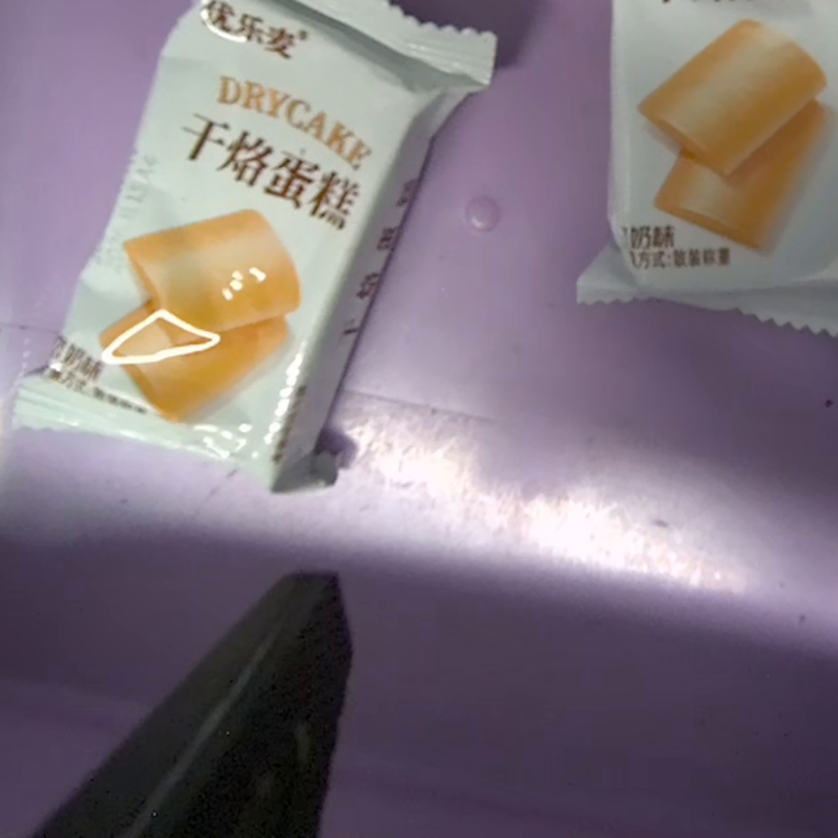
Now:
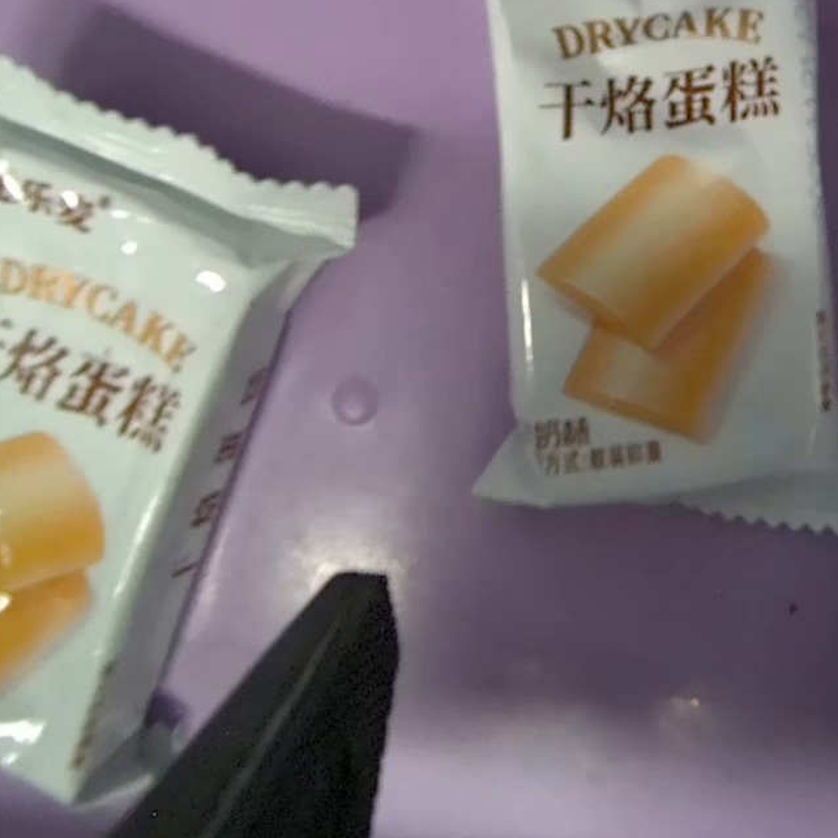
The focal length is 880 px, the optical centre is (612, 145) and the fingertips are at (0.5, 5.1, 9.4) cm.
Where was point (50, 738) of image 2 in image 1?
[256, 439]
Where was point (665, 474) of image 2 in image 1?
[733, 276]
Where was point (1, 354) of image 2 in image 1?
[222, 149]
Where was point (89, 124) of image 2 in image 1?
out of view
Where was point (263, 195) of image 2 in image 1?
[424, 36]
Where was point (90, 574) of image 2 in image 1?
[288, 319]
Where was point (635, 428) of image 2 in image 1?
[710, 237]
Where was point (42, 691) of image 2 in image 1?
[252, 402]
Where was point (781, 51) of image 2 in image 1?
out of view
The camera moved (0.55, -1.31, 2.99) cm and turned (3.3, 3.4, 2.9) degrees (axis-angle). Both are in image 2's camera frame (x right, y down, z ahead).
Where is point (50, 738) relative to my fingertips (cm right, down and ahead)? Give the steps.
Same point in image 1: (256, 439)
Lens distortion: small
Corrected for the turn = (256, 439) rotated by (-3.3, -3.4, -2.9) degrees = (202, 525)
Shift in y = 525 − 738 = -213 px
Pixels from centre = 525 − 145 = 380 px
Depth = (focal length × move down − pixels from centre × move ahead) / shift = (880 × (-1.31) − 380 × 2.99) / (-213) = (-1152.8 − 1136.2) / (-213) = -2289 / (-213) = 10.7 cm
Right of the camera ≈ -6.8 cm
Down from the camera ≈ 6.7 cm
Offset = (right, down, depth) − fingertips = (-6.8, 6.7, 10.7) − (0.5, 5.1, 9.4) = (-7.3, 1.6, 1.3) cm
Between the fingers? no
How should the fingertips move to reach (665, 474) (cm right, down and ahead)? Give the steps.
Same point in image 1: (733, 276)
Lens distortion: small, but non-square pixels can throw off triangulation
Depth by eye ≈ 12.6 cm
Right of the camera ≈ 0.8 cm
Down from the camera ≈ 4.4 cm
Offset = (right, down, depth) − fingertips = (0.8, 4.4, 12.6) − (0.5, 5.1, 9.4) = (0.3, -0.7, 3.2) cm
Between the fingers? no
